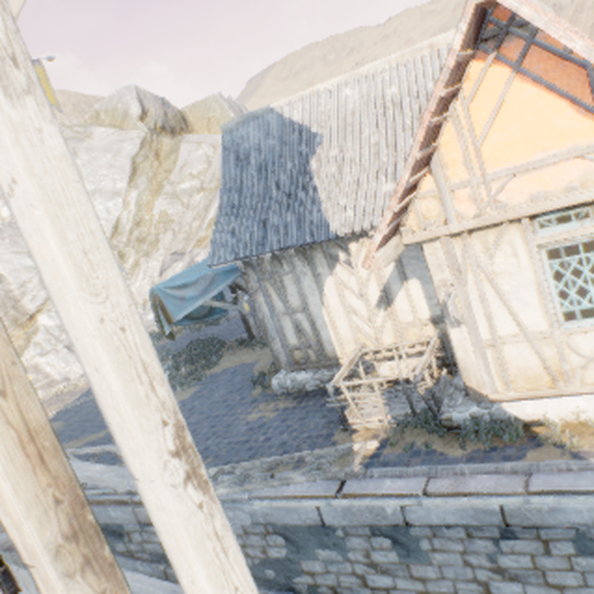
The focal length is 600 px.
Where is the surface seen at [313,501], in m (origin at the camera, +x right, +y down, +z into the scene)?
(0.29, 3.16, 9.41)

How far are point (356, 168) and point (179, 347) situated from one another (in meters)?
12.2

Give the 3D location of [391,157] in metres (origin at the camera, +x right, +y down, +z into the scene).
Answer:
(1.96, -2.87, 11.94)

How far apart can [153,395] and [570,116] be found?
6.74 meters

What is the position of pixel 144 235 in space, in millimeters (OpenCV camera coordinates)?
(-8601, -3589, 34432)

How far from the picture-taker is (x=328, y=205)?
12.4 m

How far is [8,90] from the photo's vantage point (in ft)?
8.68

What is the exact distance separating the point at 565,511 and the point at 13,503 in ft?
22.8

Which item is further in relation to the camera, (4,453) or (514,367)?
(514,367)

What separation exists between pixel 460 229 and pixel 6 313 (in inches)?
1242

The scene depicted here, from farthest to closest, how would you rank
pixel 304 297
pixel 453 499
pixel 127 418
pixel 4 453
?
pixel 304 297 > pixel 453 499 > pixel 127 418 > pixel 4 453

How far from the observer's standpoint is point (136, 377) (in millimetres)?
2967

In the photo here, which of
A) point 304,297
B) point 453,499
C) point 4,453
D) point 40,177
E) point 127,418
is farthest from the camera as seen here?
point 304,297

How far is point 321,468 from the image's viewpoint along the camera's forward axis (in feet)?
33.5

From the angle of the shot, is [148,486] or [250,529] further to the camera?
[250,529]

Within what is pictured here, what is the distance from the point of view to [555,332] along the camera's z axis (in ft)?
28.5

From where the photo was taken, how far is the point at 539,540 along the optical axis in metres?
7.92

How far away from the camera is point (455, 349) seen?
9.60 metres

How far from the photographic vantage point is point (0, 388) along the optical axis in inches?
98.5

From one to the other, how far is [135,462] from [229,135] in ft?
42.1

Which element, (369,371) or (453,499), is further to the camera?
(369,371)

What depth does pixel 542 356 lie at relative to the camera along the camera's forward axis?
894 cm

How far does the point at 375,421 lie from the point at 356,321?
269 cm
